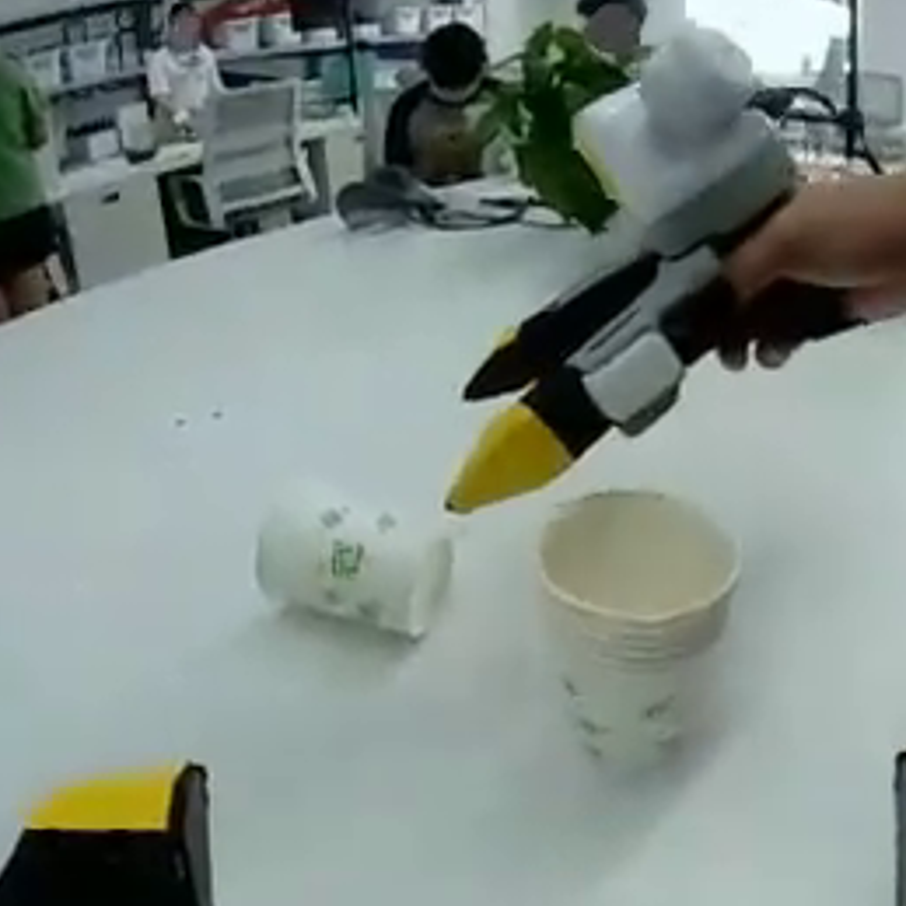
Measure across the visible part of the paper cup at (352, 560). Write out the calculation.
Physical span ≈ 6.1 cm
Endpoints: (337, 618), (368, 503)
Apparent span = √((368 − 337)² + (618 − 503)²) = 119 px
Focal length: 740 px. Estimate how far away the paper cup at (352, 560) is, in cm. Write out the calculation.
Depth = focal length × physical span / apparent span = 740 × 6.1 / 119 = 37.9 cm
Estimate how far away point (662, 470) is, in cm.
50.9
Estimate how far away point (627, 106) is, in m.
0.260
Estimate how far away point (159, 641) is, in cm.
35.9
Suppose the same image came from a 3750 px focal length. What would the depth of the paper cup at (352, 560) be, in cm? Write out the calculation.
Depth = focal length × physical span / apparent span = 3750 × 6.1 / 119 = 192.2 cm
